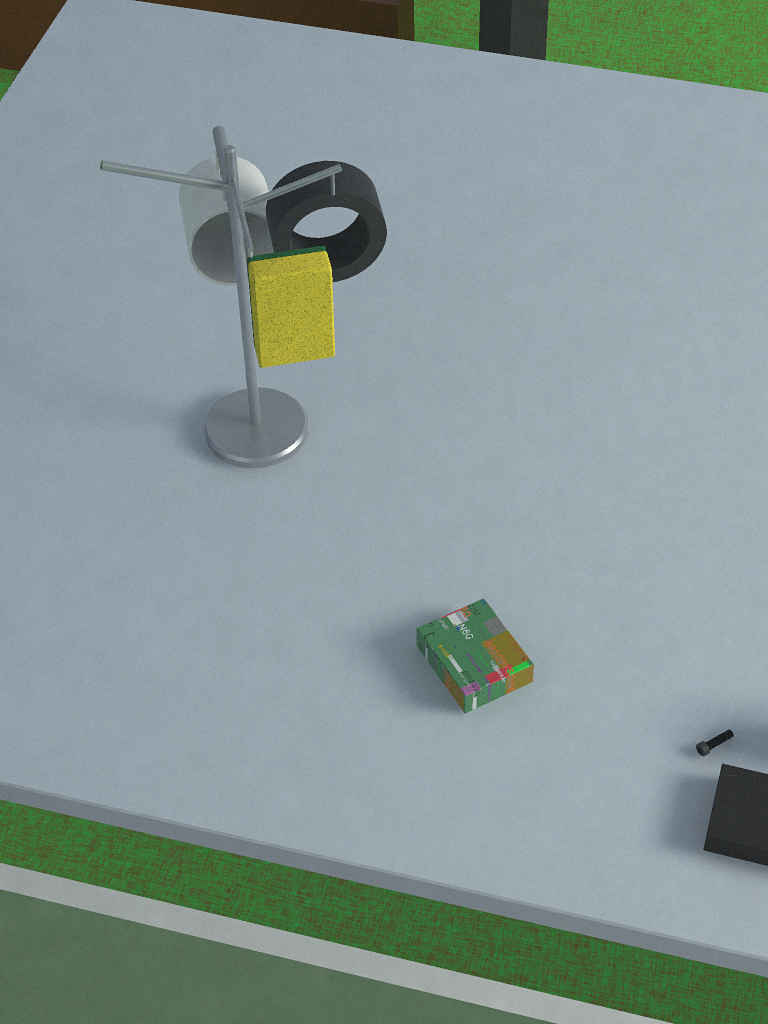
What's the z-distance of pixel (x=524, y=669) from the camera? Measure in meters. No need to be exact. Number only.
1.7

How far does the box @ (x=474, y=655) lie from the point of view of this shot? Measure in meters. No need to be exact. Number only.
1.7

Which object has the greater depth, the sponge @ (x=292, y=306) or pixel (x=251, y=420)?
pixel (x=251, y=420)

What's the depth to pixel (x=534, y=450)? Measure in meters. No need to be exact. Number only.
1.9

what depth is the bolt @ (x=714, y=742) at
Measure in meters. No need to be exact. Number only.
1.7

